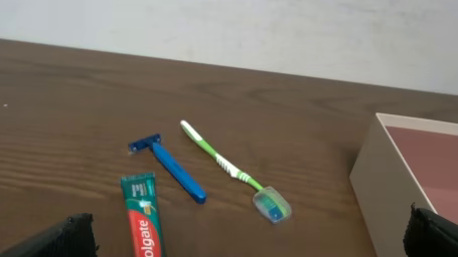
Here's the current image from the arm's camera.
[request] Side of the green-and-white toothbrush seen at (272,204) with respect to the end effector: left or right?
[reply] right
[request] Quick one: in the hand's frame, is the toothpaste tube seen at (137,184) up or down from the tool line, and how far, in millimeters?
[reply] down: 131
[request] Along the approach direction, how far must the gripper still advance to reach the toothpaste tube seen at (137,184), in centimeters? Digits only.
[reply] 18.5
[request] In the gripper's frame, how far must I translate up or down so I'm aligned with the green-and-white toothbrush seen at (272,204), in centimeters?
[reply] down: 14.7
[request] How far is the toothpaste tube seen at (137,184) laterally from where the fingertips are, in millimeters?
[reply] left: 105
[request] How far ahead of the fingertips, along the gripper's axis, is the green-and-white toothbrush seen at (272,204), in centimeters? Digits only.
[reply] 17.6
